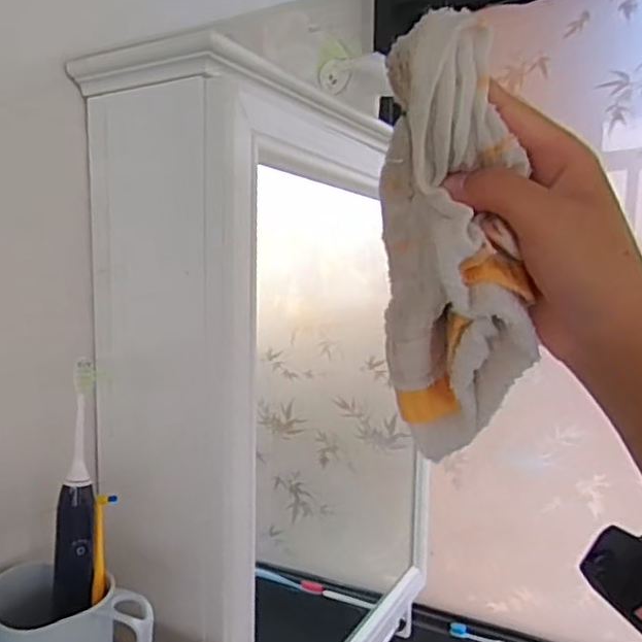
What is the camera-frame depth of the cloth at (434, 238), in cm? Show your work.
Opposite edges: (446, 8), (463, 449)
Real size across the view ≈ 21.0 cm
Size in pixels = sqrt((463 - 446)^2 + (449 - 8)^2) = 441 px
Focal length ≈ 640 px
Depth = focal length * real size / size in pixels = 640 * 21.0 / 441 = 30.5 cm
